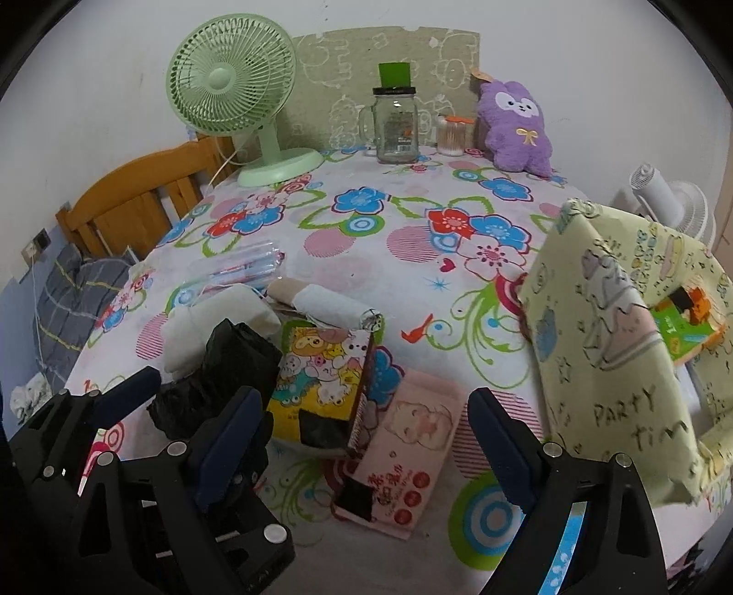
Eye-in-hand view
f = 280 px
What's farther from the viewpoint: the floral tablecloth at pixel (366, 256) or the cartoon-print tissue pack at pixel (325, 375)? floral tablecloth
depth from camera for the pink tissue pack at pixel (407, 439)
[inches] 5.3
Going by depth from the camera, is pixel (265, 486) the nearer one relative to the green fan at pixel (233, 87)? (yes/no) Yes
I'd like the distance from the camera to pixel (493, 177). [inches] 15.2
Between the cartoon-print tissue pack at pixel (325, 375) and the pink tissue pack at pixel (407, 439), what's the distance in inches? 2.2
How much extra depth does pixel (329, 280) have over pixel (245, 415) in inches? 5.7
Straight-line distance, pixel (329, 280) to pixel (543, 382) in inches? 7.2
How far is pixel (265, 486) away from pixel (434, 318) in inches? 6.3
